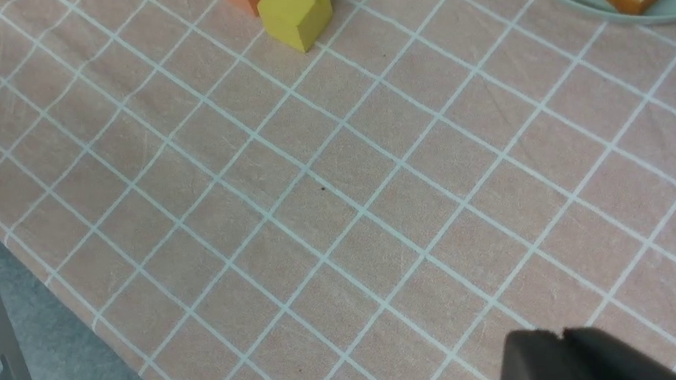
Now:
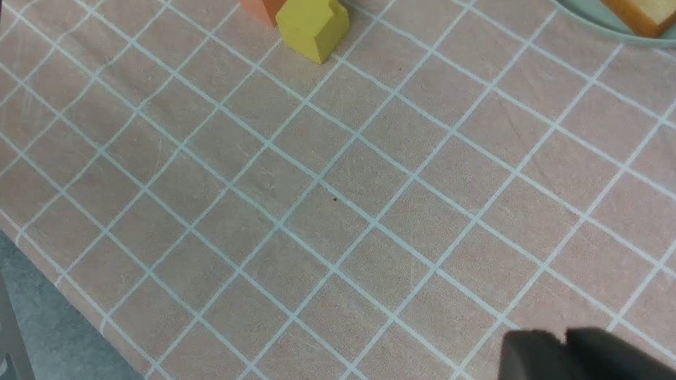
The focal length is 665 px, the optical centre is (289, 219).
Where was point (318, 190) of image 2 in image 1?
[306, 179]
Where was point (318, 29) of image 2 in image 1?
[301, 17]
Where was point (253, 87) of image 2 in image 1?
[237, 79]
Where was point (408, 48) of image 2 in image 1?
[392, 33]
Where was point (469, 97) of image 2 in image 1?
[454, 81]
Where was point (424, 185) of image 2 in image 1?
[412, 171]
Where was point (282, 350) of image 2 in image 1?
[274, 341]
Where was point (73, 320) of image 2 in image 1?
[70, 319]
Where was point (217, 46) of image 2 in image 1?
[200, 38]
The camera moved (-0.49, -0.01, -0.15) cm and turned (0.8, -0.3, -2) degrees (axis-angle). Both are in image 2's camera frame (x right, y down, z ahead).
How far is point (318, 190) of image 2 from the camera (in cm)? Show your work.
Same point in image 1: (306, 179)
Lens distortion: small
Corrected for the turn = (306, 179) rotated by (-0.8, 0.3, 2) degrees = (311, 189)
Parallax in x = 311 - 318 = -7 px, too small to triangulate
Depth ≈ 44.4 cm
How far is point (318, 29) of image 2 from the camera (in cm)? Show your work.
Same point in image 1: (301, 17)
Lens distortion: small
Corrected for the turn = (301, 17) rotated by (-0.8, 0.3, 2) degrees = (311, 28)
Parallax in x = 311 - 318 = -7 px, too small to triangulate
Depth ≈ 44.5 cm
